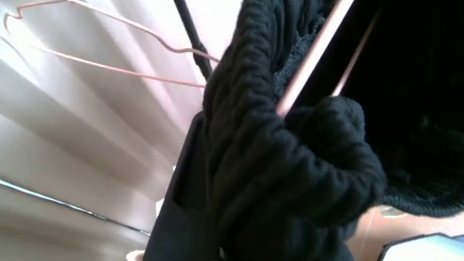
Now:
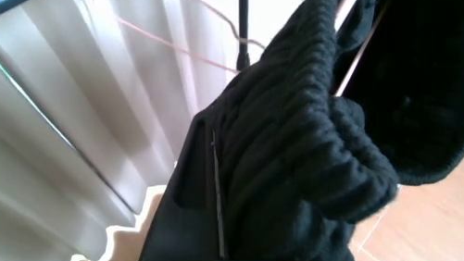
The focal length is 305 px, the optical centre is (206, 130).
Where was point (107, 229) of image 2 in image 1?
[127, 256]
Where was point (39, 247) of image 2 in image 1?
out of view
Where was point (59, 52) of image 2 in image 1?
out of view
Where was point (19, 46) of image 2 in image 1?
out of view
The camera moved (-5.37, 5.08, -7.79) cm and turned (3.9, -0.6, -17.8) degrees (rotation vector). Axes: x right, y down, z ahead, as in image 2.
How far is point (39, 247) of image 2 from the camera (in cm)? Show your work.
Same point in image 1: out of view, so can't triangulate
Depth by eye ~ 104.4 cm
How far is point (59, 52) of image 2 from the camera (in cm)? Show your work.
Same point in image 1: out of view, so can't triangulate
Depth by eye ~ 70.5 cm
